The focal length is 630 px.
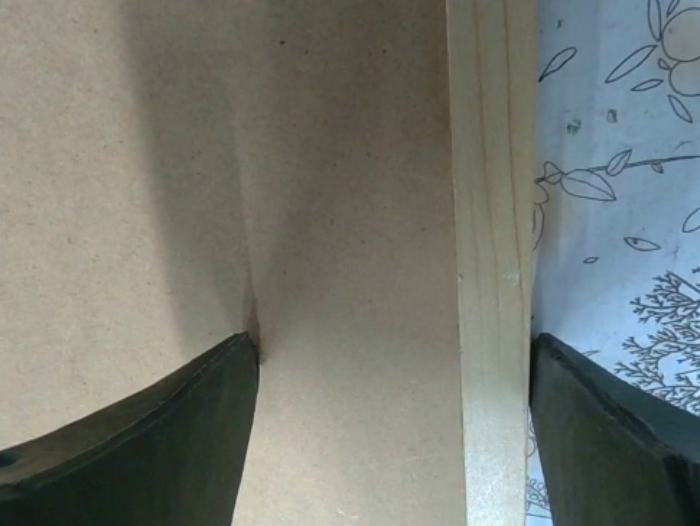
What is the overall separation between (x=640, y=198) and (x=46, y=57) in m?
0.130

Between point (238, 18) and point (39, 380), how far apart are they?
0.117 m

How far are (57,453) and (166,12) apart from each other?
8.8 centimetres

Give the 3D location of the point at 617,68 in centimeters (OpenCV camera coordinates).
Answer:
(5.2, -3.7, 11.7)

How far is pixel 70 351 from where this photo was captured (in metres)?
0.173

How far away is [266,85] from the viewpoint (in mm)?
132

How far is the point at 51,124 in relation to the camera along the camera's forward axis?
0.475 ft

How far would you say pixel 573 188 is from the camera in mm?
129

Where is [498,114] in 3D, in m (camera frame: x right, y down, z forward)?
(0.029, -0.029, 0.122)

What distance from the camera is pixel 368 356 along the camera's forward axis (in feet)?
0.511

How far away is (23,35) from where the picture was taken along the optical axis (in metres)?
0.137

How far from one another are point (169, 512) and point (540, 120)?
0.098 meters

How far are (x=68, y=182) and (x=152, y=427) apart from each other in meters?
0.082

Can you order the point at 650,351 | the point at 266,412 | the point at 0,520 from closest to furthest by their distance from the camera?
the point at 0,520
the point at 650,351
the point at 266,412

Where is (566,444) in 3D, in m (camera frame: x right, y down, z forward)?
(0.040, 0.033, 0.111)

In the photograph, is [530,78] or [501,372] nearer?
[530,78]

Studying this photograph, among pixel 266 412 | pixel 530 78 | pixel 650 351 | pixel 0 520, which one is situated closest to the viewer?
pixel 0 520

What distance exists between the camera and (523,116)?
0.397 feet

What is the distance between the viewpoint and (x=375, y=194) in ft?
0.449

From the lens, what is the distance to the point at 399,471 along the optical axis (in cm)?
17.1

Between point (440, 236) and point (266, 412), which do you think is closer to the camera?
point (440, 236)

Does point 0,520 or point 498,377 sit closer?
point 0,520

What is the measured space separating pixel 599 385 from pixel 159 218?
0.104 m
